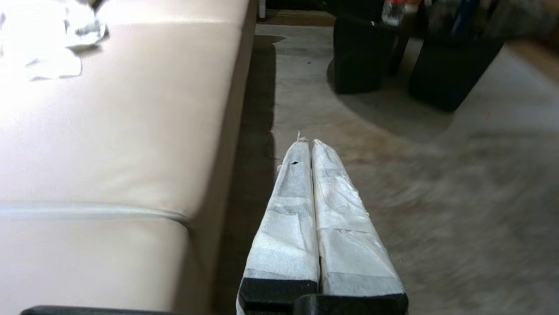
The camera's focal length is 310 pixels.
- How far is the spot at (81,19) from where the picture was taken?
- roughly 78.6 cm
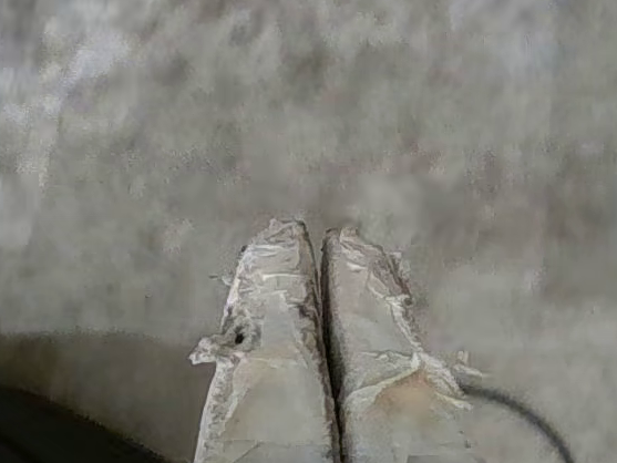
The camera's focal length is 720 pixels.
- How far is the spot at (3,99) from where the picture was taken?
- roughly 51.7 cm
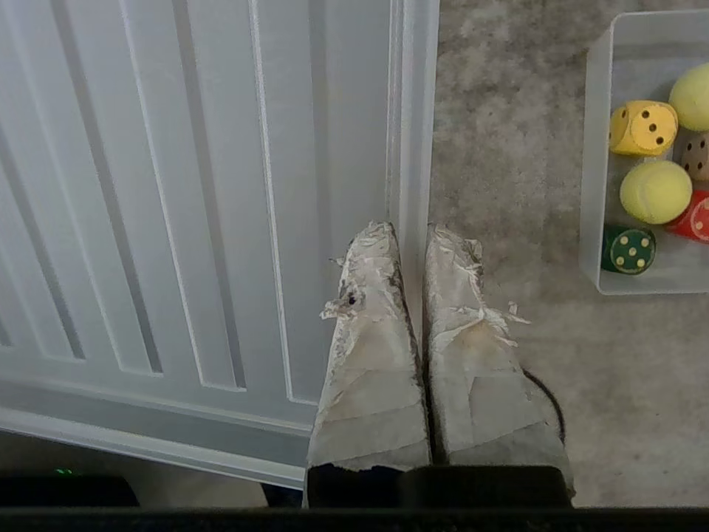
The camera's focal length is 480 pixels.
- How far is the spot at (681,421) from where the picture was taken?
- roughly 57.3 cm
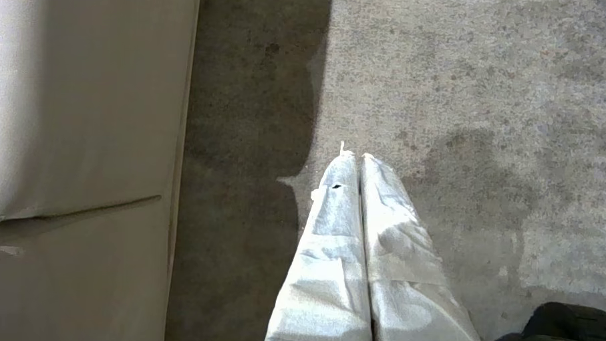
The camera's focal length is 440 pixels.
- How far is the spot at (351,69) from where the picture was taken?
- roughly 57.2 cm
